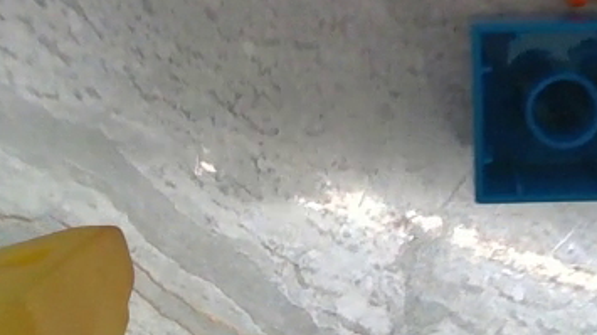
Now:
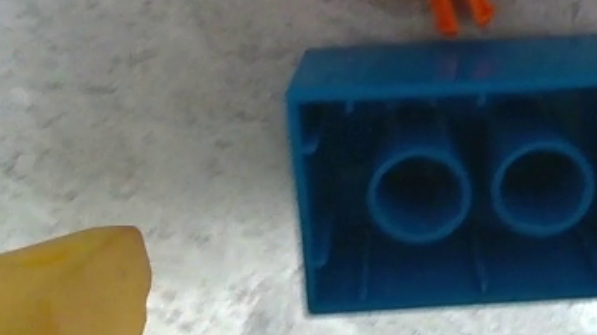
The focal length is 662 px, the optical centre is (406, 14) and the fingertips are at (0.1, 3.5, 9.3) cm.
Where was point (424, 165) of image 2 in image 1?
[568, 89]
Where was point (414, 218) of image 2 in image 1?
[558, 131]
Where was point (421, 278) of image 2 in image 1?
[562, 184]
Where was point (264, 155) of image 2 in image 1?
[427, 104]
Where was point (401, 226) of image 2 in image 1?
[549, 136]
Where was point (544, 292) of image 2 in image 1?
out of view
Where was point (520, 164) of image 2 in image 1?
out of view
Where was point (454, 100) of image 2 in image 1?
[591, 40]
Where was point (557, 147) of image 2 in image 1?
out of view
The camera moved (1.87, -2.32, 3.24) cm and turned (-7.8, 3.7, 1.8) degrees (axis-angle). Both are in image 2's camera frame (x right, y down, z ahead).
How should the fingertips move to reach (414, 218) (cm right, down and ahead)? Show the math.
In image 1: (558, 131)
Lens distortion: small
Without the rotation = (558, 131) rotated by (7.8, -3.7, -1.8) degrees = (514, 35)
Shift in y = 35 - 218 = -183 px
Pixels from centre = 35 - 14 = 21 px
Depth = (focal length * move down - pixels from centre * move ahead) / shift = (662 * (-2.32) - 21 * 3.24) / (-183) = (-1535.84 - 68.04) / (-183) = -1603.88 / (-183) = 8.8 cm
Right of the camera = (x - centre x) * depth / focal length = (414 - 406) * 8.8 / 662 = 0.1 cm
Down from the camera = (y - centre y) * depth / focal length = (218 - 14) * 8.8 / 662 = 2.7 cm
Offset = (right, down, depth) - fingertips = (0.1, 2.7, 8.8) - (0.1, 3.5, 9.3) = (0.0, -0.8, -0.5) cm
Between the fingers? yes
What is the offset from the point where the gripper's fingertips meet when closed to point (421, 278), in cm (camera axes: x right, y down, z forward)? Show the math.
In image 1: (562, 184)
Lens distortion: small
Without the rotation = (562, 184) rotated by (7.8, -3.7, -1.8) degrees = (518, 85)
Shift in y = 85 - 278 = -193 px
Pixels from centre = 85 - 14 = 71 px
Depth = (focal length * move down - pixels from centre * move ahead) / shift = (662 * (-2.32) - 71 * 3.24) / (-193) = (-1535.84 - 230.04) / (-193) = -1765.88 / (-193) = 9.1 cm
Right of the camera = (x - centre x) * depth / focal length = (421 - 406) * 9.1 / 662 = 0.2 cm
Down from the camera = (y - centre y) * depth / focal length = (278 - 14) * 9.1 / 662 = 3.6 cm
Offset = (right, down, depth) - fingertips = (0.2, 3.6, 9.1) - (0.1, 3.5, 9.3) = (0.1, 0.1, -0.2) cm
Between the fingers? yes
